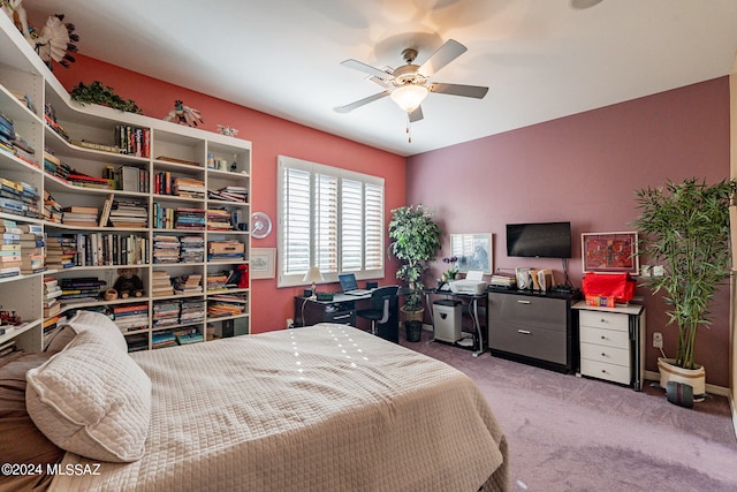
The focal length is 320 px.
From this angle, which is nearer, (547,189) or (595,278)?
(595,278)

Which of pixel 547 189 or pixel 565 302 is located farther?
pixel 547 189

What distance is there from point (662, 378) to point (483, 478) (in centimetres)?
264

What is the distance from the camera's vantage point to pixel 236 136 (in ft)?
11.0

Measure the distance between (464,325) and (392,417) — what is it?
3503 millimetres

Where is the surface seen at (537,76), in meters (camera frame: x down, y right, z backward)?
(-1.48, 1.47, -2.80)

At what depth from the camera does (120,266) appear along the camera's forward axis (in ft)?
8.01

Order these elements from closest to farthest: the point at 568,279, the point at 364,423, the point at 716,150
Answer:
1. the point at 364,423
2. the point at 716,150
3. the point at 568,279

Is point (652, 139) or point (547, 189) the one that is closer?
point (652, 139)

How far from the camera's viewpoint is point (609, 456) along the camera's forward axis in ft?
6.67

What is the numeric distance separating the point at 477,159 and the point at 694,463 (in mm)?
3612

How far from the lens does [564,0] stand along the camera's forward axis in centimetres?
191

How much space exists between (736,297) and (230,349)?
12.4ft

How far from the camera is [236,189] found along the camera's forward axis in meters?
3.08

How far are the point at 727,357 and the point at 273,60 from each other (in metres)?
4.63

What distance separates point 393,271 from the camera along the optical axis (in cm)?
518

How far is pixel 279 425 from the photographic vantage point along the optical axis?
1.14 metres

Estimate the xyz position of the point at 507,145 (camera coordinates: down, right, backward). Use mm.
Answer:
(-1313, 1818, -4191)

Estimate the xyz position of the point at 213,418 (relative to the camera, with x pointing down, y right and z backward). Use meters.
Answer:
(0.64, -0.57, -1.18)

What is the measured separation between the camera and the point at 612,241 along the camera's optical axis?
3.39 metres

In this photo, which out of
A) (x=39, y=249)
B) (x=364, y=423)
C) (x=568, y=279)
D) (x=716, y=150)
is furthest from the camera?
(x=568, y=279)

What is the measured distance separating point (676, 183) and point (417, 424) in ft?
11.6

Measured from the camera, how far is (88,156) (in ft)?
8.05
